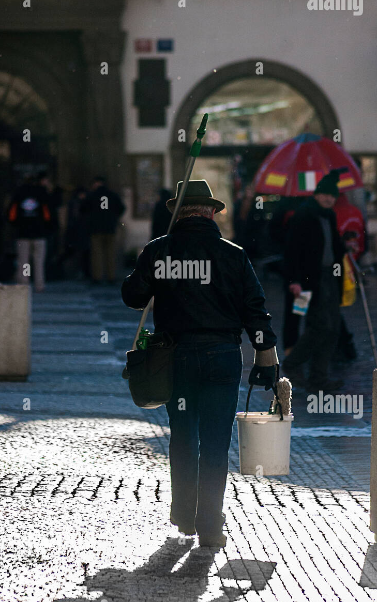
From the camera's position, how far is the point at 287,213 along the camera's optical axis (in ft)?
39.8

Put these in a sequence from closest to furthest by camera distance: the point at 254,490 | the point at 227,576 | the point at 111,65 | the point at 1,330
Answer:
1. the point at 227,576
2. the point at 254,490
3. the point at 1,330
4. the point at 111,65

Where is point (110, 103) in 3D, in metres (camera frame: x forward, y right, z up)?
(21.82, -1.48, 3.76)

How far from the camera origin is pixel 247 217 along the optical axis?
62.6ft

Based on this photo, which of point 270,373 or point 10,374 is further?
point 10,374

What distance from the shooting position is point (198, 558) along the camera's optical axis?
5136 mm

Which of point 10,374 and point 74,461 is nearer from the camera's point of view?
point 74,461

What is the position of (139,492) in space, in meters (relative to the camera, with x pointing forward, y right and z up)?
(6.36, -0.27, -1.06)

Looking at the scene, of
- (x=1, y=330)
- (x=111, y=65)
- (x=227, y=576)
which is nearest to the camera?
(x=227, y=576)

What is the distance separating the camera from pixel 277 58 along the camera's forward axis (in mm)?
22218

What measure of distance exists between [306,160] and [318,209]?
9.13 feet

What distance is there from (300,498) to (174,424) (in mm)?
1162

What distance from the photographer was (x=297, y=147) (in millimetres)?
13005

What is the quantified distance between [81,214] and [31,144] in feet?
10.0

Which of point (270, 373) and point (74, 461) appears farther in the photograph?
point (74, 461)

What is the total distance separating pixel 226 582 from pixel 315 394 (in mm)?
5205

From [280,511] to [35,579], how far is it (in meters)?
1.68

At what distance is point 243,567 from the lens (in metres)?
4.99

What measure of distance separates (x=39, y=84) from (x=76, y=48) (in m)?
0.99

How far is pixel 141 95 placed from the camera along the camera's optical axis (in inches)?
864

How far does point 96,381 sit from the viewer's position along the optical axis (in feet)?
34.0

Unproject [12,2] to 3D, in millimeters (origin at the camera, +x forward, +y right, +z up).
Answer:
(21296, -3268, 5530)

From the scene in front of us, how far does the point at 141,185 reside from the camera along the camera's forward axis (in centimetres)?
2230
